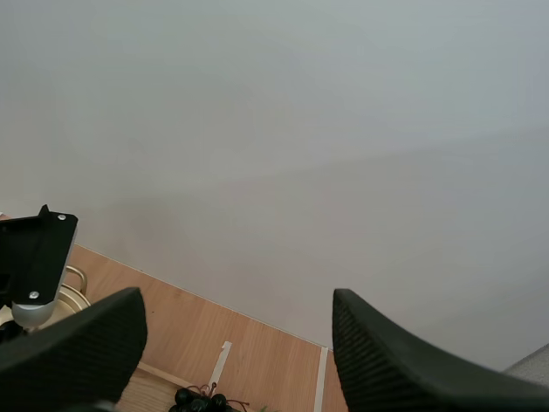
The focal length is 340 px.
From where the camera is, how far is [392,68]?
12.53 inches

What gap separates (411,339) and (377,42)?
0.984ft

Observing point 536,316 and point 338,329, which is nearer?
point 338,329

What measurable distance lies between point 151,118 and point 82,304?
0.851 feet

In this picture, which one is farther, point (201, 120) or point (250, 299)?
point (250, 299)

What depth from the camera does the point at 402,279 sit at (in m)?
0.47

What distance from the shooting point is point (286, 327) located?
23.06 inches

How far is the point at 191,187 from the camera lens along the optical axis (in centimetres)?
45.7

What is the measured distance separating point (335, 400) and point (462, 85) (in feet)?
1.57

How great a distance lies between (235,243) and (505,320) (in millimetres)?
401

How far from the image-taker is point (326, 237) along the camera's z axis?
45.4cm

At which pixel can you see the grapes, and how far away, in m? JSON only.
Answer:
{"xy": [201, 403], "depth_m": 0.407}

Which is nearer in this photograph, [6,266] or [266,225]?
[6,266]

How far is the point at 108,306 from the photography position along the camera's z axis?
9.3 cm

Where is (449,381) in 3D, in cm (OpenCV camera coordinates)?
(3.0, 3.1, 5.8)

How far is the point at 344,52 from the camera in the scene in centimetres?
32.0

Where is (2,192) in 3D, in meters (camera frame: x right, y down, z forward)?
(-0.448, -0.022, 0.555)

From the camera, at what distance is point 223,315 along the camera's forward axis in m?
0.58
